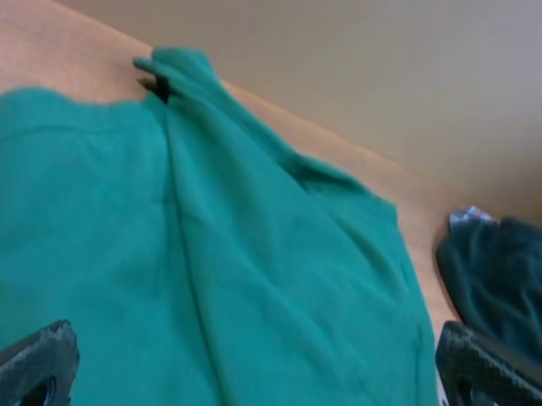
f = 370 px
Input: Along the line the hand is pointing, how far ahead of the fingertips does the green cloth seen at column 182, row 236 lie? Spell it out.
Output: Eighteen centimetres
Input: Give me the side offset to the green cloth seen at column 182, row 236, measured from the fingertips. Spell it out.
Output: Left by six centimetres
